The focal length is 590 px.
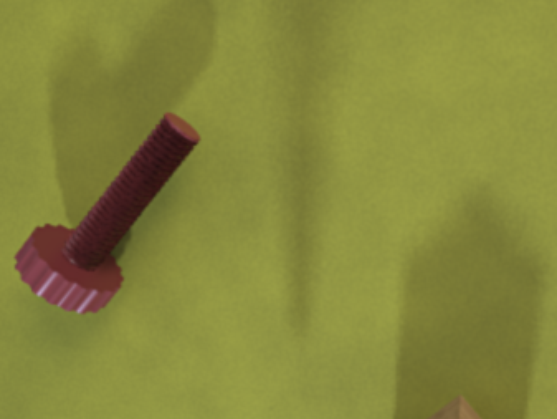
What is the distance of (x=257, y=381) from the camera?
0.506ft

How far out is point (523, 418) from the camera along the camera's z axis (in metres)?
0.134

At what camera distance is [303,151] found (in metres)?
0.146

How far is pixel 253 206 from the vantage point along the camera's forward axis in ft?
0.496

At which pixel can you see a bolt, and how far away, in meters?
[81,257], 0.149 meters

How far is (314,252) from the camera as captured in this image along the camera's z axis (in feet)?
0.483

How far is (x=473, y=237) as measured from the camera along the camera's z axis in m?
0.135

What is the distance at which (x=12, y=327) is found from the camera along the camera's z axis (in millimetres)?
176

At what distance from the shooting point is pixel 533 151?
0.426 feet
